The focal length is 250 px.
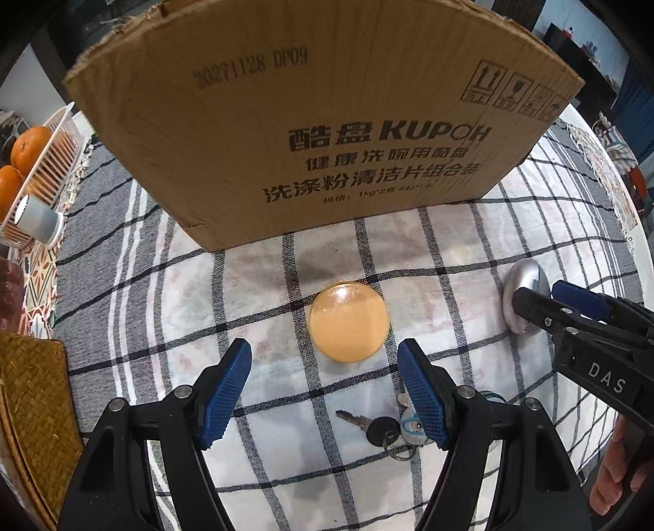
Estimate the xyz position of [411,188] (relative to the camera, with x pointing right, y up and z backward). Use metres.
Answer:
(0.055, 0.056, -0.144)

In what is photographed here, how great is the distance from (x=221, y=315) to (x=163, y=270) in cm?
6.2

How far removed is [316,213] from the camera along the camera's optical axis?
150 millimetres

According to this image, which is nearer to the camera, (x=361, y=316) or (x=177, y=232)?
(x=361, y=316)

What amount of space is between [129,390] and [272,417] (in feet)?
0.386

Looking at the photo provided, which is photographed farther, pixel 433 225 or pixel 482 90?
pixel 433 225

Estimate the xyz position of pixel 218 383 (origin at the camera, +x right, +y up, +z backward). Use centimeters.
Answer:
(-3.9, -3.8, -8.0)

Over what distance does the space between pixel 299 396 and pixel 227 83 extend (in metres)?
0.159

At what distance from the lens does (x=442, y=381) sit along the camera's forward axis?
3.12 inches

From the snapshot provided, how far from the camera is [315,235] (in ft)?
0.563

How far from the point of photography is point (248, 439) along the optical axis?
0.134 meters

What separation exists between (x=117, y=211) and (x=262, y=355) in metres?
0.199

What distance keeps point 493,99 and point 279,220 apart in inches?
5.33

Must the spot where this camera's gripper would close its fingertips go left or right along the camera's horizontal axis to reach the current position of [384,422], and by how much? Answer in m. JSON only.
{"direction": "right", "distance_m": 0.038}

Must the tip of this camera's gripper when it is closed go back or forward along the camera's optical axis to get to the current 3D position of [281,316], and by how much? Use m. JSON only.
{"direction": "forward", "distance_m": 0.026}

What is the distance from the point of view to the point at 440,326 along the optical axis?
0.513ft

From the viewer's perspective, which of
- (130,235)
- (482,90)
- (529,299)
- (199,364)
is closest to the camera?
(482,90)

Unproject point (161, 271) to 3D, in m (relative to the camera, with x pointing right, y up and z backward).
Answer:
(-0.123, 0.005, -0.162)

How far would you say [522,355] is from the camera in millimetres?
150

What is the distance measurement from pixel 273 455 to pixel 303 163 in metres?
0.170

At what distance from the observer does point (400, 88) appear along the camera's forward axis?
6.7 centimetres

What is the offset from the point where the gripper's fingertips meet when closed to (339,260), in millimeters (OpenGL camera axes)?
(11, 46, -37)

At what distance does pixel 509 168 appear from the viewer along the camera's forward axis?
0.134 meters

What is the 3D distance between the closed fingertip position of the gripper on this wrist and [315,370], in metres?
0.029

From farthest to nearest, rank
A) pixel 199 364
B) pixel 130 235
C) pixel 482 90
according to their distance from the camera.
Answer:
pixel 130 235, pixel 199 364, pixel 482 90

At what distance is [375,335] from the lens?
11.7 centimetres

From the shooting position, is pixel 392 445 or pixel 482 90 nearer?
pixel 482 90
